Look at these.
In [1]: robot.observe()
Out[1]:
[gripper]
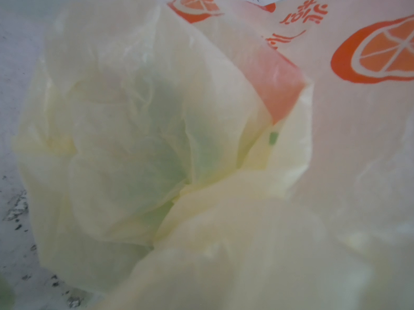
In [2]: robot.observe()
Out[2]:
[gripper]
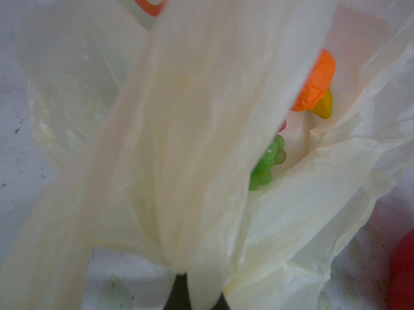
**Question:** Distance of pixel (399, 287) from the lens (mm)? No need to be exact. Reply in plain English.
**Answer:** Roughly 244 millimeters from the viewpoint.

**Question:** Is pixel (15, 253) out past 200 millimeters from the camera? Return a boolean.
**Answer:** False

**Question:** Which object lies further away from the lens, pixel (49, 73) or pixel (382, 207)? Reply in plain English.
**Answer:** That would be pixel (382, 207).

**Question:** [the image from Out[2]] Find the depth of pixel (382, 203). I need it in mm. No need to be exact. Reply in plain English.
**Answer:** I'd say 293 millimeters.

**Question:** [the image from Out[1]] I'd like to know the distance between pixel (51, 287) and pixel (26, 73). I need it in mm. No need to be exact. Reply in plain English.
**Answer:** 130 millimeters or so.

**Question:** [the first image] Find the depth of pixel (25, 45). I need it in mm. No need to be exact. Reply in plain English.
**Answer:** I'd say 109 millimeters.

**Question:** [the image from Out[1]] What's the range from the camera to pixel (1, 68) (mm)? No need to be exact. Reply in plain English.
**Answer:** Close to 102 millimeters.

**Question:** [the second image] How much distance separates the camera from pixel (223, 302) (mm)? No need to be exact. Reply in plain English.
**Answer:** Close to 66 millimeters.

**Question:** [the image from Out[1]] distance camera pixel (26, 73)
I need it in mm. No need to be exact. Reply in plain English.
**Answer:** About 108 millimeters.

